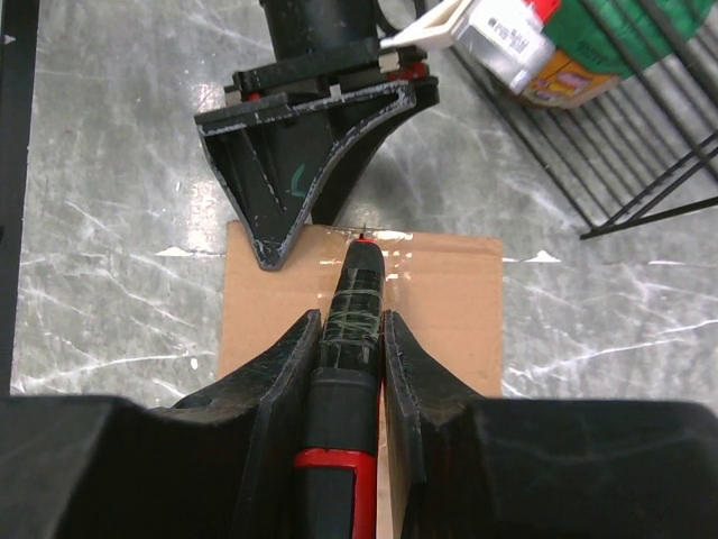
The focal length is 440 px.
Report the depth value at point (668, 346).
Roughly 37.4cm from the viewpoint.
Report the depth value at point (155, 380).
Roughly 33.6cm from the viewpoint.
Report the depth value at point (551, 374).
Roughly 36.3cm from the viewpoint.
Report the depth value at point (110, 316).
Roughly 33.7cm from the viewpoint.
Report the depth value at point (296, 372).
Roughly 10.0cm from the viewpoint.
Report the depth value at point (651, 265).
Roughly 37.9cm from the viewpoint.
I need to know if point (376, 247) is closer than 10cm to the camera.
No
